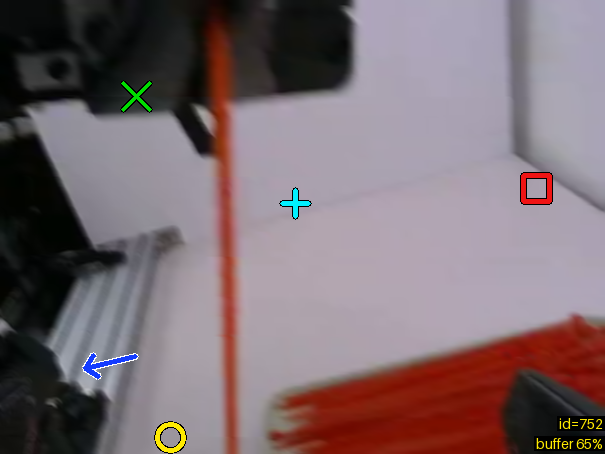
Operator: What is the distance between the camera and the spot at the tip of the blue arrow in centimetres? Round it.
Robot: 58 cm
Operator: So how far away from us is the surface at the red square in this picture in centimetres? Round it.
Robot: 79 cm
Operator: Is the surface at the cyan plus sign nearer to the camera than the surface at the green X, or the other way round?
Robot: the surface at the green X
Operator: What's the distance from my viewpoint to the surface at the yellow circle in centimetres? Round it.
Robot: 51 cm
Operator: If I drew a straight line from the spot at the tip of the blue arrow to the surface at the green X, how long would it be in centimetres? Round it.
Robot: 57 cm
